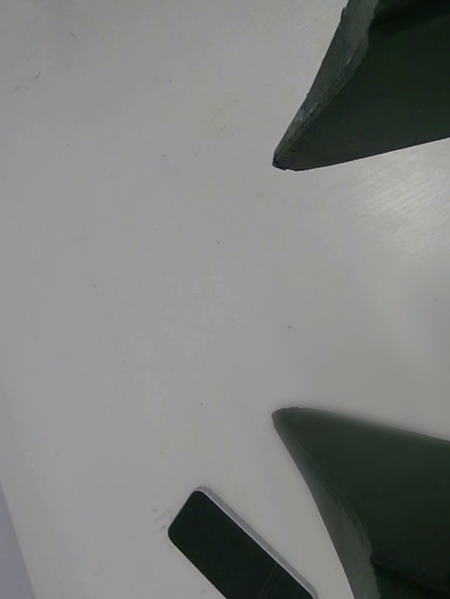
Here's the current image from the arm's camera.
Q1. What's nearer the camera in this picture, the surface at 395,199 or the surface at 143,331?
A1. That's the surface at 395,199.

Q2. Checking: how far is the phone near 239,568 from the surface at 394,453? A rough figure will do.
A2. I'd say 382 millimetres.

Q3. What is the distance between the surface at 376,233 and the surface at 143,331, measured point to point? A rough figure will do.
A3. It's about 254 millimetres.

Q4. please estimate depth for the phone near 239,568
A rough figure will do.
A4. Depth: 427 millimetres.

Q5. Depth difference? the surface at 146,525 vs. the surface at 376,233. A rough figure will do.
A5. Roughly 111 millimetres farther from the camera.

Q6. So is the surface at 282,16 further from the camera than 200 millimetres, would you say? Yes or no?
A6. yes

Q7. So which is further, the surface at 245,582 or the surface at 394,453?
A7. The surface at 245,582, I'd say.

